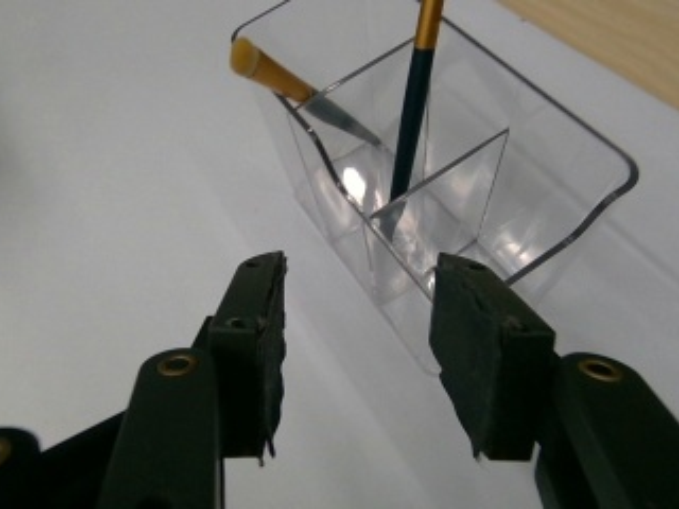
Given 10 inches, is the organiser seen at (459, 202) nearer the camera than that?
Yes
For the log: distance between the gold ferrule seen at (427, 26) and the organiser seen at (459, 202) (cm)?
Roughly 6.3 centimeters.
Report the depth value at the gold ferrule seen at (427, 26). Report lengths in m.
It's 0.153 meters away.
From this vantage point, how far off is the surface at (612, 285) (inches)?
I'd say 8.3 inches.
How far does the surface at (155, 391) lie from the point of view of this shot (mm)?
63 millimeters.
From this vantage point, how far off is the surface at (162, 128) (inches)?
That's 11.3 inches.
